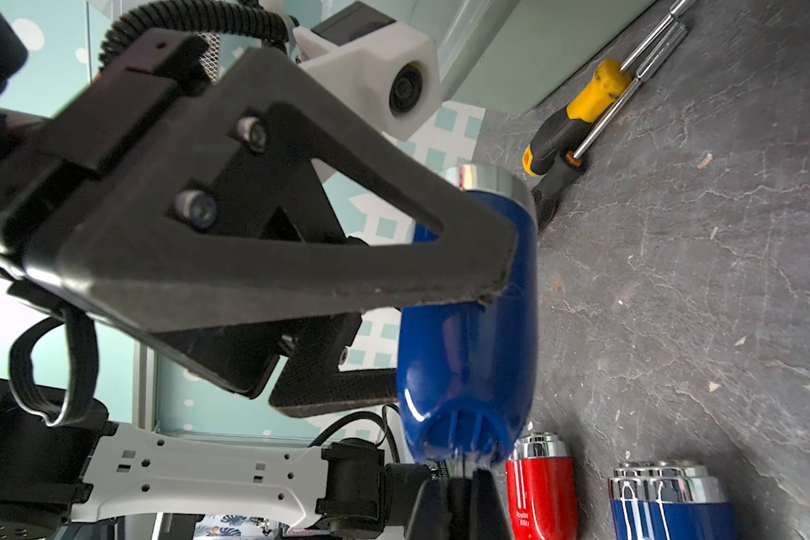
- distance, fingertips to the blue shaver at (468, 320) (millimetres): 43
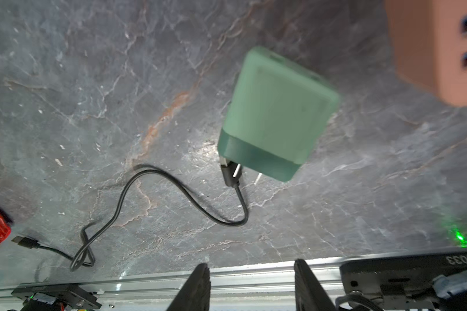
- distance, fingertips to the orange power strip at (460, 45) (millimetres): 111
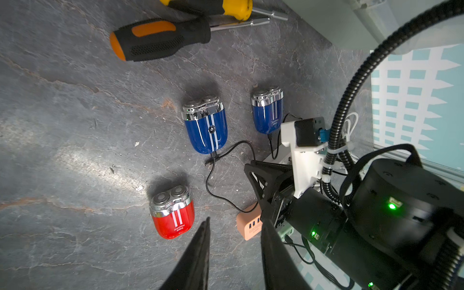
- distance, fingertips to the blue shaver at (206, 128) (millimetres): 132
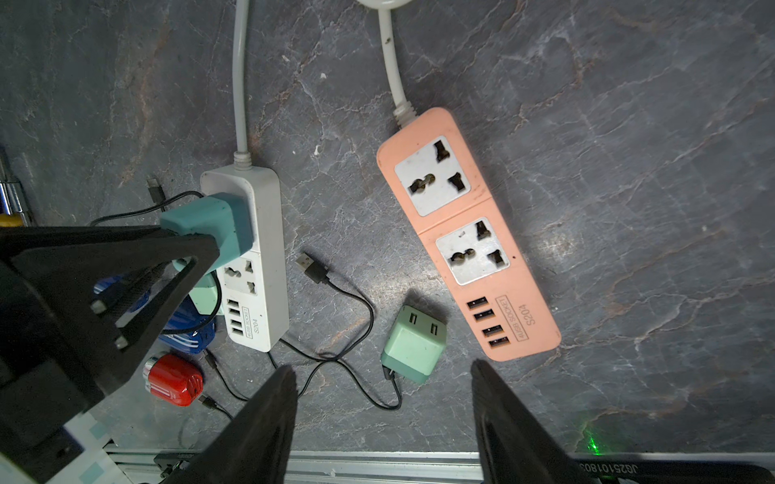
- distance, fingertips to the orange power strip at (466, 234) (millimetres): 100
